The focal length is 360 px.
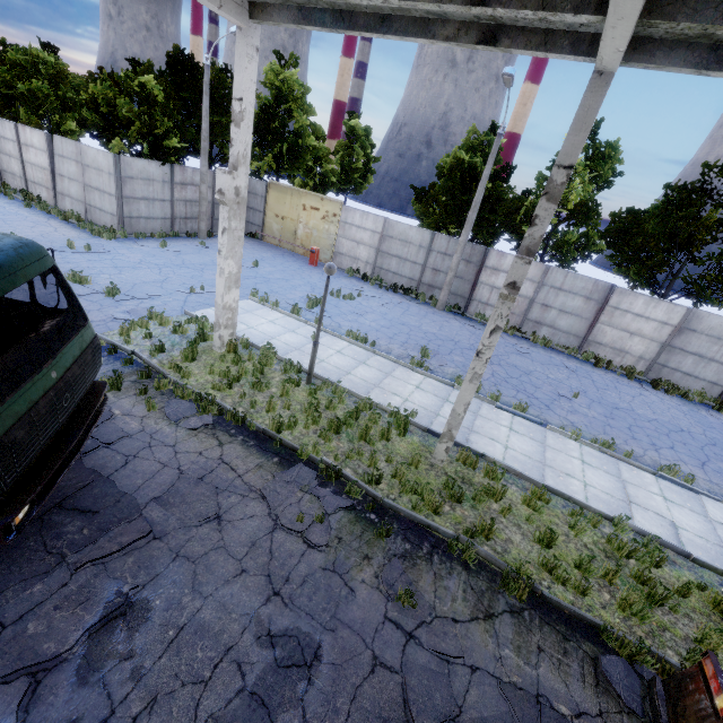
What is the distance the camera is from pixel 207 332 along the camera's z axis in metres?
11.0

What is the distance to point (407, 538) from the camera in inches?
256

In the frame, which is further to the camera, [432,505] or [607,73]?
[432,505]

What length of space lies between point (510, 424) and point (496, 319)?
204 inches

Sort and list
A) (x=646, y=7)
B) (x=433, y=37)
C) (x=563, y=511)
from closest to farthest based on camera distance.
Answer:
(x=646, y=7) → (x=433, y=37) → (x=563, y=511)

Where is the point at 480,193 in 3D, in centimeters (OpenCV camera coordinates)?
(574, -808, 1741)

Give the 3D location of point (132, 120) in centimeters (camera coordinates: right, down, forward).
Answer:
(-1200, -1266, 1897)

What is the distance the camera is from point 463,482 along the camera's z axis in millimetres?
8125

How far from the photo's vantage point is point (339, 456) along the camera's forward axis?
26.1 ft

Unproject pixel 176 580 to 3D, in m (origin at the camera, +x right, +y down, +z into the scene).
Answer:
(-2.57, 3.04, 5.04)

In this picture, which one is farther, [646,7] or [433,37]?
[433,37]

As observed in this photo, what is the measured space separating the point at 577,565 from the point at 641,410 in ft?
33.7

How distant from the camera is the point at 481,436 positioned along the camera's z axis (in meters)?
9.92

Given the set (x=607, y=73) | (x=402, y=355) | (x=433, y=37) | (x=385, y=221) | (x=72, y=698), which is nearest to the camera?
(x=72, y=698)

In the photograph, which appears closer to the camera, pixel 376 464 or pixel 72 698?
pixel 72 698

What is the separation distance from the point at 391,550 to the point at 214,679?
303cm

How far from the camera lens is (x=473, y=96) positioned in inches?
2918

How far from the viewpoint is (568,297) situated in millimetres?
17984

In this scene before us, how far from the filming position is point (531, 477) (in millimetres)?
8625

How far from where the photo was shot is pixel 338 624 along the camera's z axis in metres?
5.01

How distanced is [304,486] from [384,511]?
161 centimetres

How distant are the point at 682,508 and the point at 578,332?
10868 millimetres

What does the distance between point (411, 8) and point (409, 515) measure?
28.8 feet
